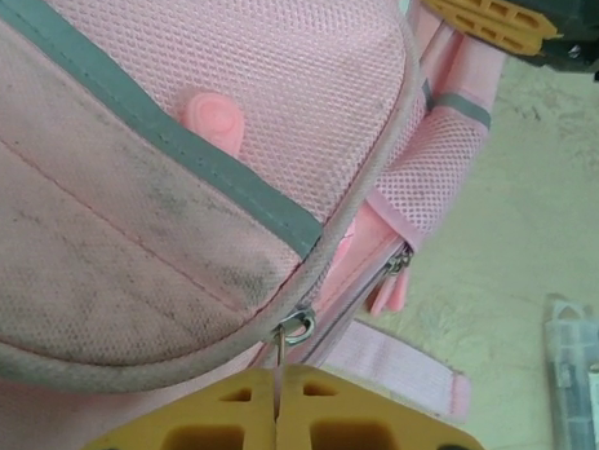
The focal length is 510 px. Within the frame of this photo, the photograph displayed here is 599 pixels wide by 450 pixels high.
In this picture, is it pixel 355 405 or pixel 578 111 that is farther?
pixel 578 111

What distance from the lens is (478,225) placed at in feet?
1.090

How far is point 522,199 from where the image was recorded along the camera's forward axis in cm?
36.3

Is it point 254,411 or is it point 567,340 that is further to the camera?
point 567,340

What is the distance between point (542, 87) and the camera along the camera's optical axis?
15.59 inches

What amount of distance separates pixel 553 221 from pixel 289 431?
1.196ft

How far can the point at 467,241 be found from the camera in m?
0.325

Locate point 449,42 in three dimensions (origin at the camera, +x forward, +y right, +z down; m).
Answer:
(0.259, 0.077, -0.094)

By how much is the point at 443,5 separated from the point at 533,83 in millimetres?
208

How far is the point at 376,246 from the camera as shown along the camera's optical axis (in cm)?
23.2

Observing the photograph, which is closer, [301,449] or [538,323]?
[301,449]

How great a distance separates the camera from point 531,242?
14.25 inches

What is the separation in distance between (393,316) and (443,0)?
0.161 meters

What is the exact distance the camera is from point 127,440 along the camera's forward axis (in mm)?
67

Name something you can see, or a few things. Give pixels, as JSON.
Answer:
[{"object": "slider", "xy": [300, 323]}]

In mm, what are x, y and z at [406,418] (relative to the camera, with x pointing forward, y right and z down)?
(73, 15, 27)

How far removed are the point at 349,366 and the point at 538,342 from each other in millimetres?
169

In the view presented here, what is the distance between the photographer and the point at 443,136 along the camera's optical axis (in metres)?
0.251
